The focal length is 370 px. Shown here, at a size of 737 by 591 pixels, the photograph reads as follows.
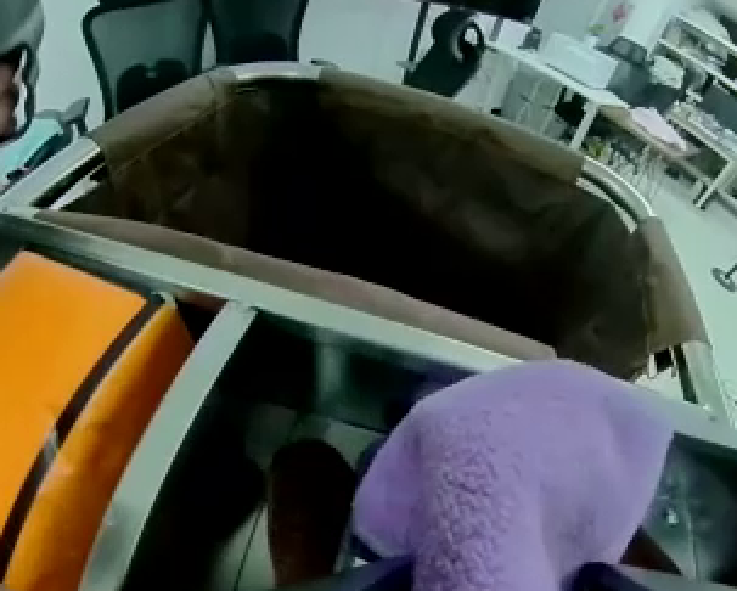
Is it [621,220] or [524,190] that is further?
[524,190]

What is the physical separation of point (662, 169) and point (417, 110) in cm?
501.5

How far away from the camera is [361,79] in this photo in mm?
373

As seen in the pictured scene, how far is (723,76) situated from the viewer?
2.851 m

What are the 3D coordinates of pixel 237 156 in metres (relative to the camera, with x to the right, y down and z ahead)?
(-0.135, -0.139, 0.391)

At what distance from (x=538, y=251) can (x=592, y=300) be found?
0.103m

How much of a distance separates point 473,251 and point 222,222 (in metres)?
0.273

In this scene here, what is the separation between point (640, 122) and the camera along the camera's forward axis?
6.416ft

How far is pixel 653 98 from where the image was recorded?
99.46 inches

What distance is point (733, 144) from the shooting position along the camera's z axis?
2.798m

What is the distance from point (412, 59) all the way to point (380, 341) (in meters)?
2.601

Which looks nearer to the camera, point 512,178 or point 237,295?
point 237,295

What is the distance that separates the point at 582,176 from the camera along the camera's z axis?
0.327 m

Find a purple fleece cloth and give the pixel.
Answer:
(494,572)

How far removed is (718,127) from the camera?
2988 millimetres

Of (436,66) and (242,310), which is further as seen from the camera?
(436,66)

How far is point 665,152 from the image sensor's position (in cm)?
188.1

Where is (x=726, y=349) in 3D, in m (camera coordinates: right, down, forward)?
(2.274, 0.235, 1.612)
